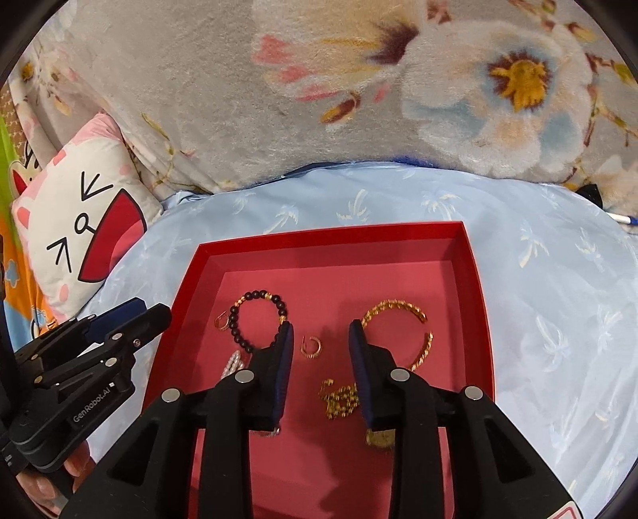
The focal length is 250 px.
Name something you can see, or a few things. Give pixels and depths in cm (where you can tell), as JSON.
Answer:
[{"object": "cat-face pillow", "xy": [84, 224]}, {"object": "light blue cushion", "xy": [558, 280]}, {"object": "gold bangle", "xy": [423, 343]}, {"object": "black bead bracelet", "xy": [236, 333]}, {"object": "red tray", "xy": [331, 236], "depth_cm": 19.6}]

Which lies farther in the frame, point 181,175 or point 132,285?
point 181,175

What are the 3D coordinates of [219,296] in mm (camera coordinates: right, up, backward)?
(-107, -29, -244)

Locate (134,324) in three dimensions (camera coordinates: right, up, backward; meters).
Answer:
(-0.110, -0.033, -0.113)

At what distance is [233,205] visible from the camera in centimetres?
33.8

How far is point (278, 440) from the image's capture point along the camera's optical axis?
0.497 feet

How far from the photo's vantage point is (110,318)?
126 mm

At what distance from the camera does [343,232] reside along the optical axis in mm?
191

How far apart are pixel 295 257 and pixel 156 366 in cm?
15.9

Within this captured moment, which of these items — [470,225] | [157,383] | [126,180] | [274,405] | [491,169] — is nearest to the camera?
[274,405]

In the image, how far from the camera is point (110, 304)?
30.4cm

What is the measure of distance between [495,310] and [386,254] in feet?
0.343

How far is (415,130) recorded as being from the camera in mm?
226

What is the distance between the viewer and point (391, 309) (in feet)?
0.618

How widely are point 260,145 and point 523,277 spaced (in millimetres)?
338

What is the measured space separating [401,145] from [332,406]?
0.895 ft

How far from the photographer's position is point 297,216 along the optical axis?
269mm

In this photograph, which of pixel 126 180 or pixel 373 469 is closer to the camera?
pixel 373 469
